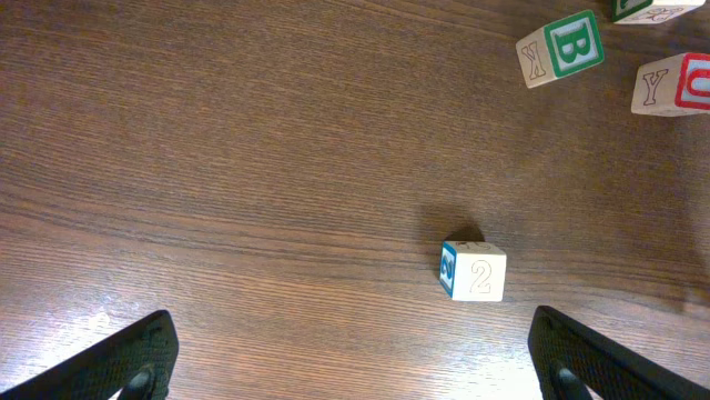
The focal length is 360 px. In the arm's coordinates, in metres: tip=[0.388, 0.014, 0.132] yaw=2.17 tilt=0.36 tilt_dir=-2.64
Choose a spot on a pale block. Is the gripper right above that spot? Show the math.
Pale block: at (671, 89)
Spot straight below the gripper: (346, 232)
Offset right in the image: about 0.188 m
Offset up in the image: about 0.089 m
Image right, in the arm's axes = (cos(yaw), sin(yaw)) = (cos(2.17), sin(2.17)) = (-0.564, 0.826)
Image up, in the arm's axes = (-sin(yaw), cos(yaw)) = (-0.826, -0.564)
Move = offset right * image right + offset up * image up = 0.188 * (-0.564, 0.826) + 0.089 * (-0.826, -0.564) = (-0.180, 0.105) m
New position = tip + move = (0.388, 0.014) + (-0.180, 0.105) = (0.208, 0.119) m
Length of the move = sqrt((-0.180)^2 + 0.105^2) = 0.208 m
Lined up (within 0.02 m)? 0.208 >= 0.02, so no
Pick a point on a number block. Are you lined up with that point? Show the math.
Number block: at (472, 270)
Spot straight below the gripper: (346, 232)
Offset right in the image: about 0.074 m
Offset up in the image: about -0.016 m
Image right, in the arm's axes = (cos(yaw), sin(yaw)) = (cos(2.17), sin(2.17)) = (-0.564, 0.826)
Image up, in the arm's axes = (-sin(yaw), cos(yaw)) = (-0.826, -0.564)
Move = offset right * image right + offset up * image up = 0.074 * (-0.564, 0.826) + (-0.016) * (-0.826, -0.564) = (-0.029, 0.070) m
New position = tip + move = (0.388, 0.014) + (-0.029, 0.070) = (0.359, 0.084) m
Length of the move = sqrt((-0.029)^2 + 0.070^2) = 0.076 m
Lined up (within 0.02 m)? 0.076 >= 0.02, so no
